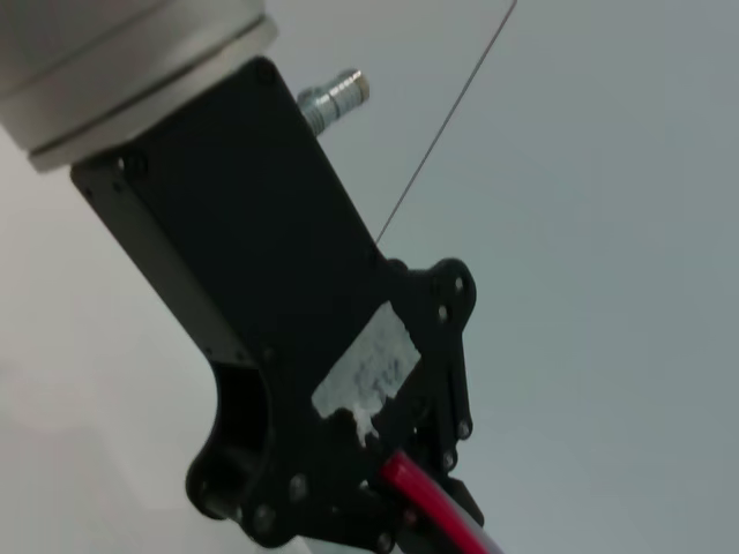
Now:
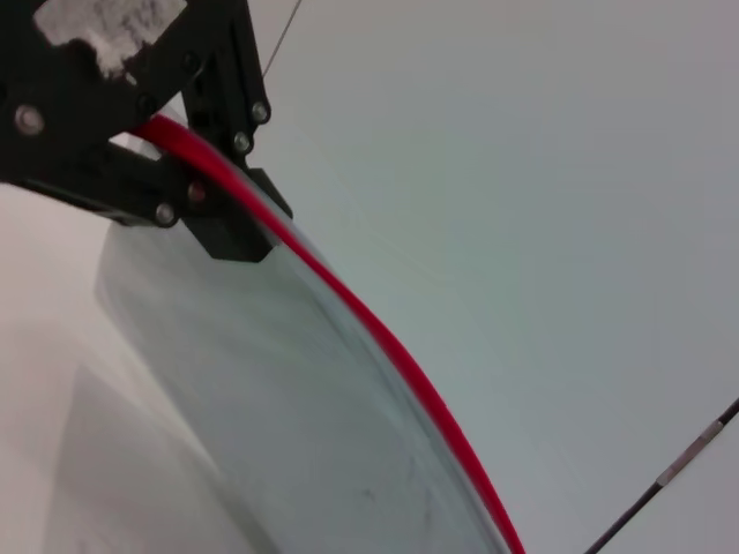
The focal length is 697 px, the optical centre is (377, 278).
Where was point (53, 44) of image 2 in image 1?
[322, 417]
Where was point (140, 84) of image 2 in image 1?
[380, 436]
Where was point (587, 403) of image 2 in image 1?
out of view
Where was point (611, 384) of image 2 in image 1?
out of view
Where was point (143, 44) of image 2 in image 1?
[386, 399]
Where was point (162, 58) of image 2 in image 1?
[398, 407]
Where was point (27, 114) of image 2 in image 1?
[297, 483]
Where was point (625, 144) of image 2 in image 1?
out of view
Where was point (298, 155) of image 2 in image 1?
hidden
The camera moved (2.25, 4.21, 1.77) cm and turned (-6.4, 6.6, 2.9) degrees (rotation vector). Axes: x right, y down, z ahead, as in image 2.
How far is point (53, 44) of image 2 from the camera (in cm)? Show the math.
Same point in image 1: (322, 417)
Lens distortion: small
Without the rotation = (322, 417) rotated by (6.4, -6.6, -2.9) degrees = (247, 344)
Disparity in y = 344 - 44 = 300 px
Pixels from centre = 344 - 278 = 66 px
Depth = (focal length · move down - pixels from centre · move ahead) / disparity = (697 · 4.21 - 66 · 1.77) / 300 = (2934.37 - 116.82) / 300 = 2817.55 / 300 = 9.4 cm
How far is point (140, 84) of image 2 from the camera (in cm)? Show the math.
Same point in image 1: (380, 436)
Lens distortion: small
Without the rotation = (380, 436) rotated by (6.4, -6.6, -2.9) degrees = (306, 358)
Disparity in y = 358 - 84 = 274 px
Pixels from centre = 358 - 278 = 80 px
Depth = (focal length · move down - pixels from centre · move ahead) / disparity = (697 · 4.21 - 80 · 1.77) / 274 = (2934.37 - 141.6) / 274 = 2792.77 / 274 = 10.2 cm
